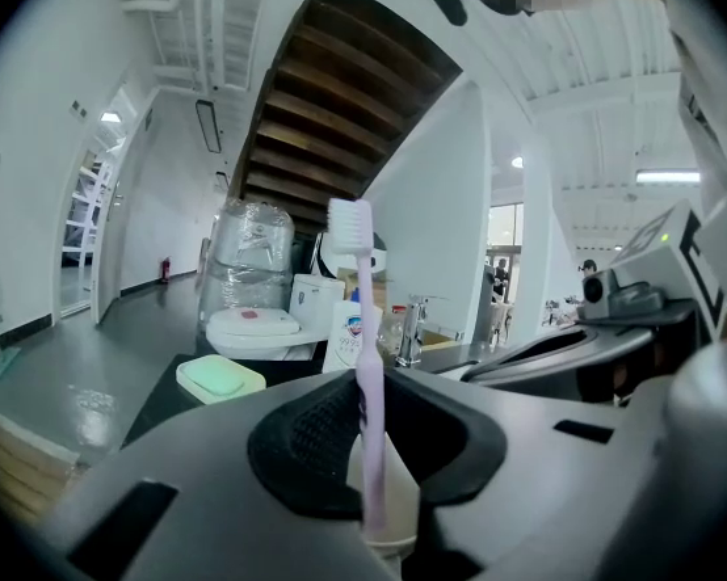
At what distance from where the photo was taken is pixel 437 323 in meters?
1.246

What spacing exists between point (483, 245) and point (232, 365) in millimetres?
1277

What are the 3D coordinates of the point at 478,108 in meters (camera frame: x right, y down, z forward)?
(0.848, -1.358, 0.994)

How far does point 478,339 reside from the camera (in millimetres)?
1646

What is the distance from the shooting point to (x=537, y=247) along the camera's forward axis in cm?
136.7

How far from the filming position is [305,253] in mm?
1924

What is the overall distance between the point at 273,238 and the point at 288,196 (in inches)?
41.71

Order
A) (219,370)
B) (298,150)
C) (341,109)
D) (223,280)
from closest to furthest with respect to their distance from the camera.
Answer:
(219,370), (223,280), (341,109), (298,150)

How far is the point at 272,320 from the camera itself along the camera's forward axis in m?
0.910

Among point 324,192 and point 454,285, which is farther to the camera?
point 324,192

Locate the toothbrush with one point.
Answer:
[366,340]

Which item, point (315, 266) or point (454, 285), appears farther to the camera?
point (315, 266)

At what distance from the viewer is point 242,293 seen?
3.764 ft

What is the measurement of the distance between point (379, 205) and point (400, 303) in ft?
3.544

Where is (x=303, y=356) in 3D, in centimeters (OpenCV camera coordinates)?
(-34.8, 38.4, 111.1)

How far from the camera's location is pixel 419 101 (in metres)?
1.215

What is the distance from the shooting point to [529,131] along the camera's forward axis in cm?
118.0

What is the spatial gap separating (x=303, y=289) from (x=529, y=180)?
2.225 m
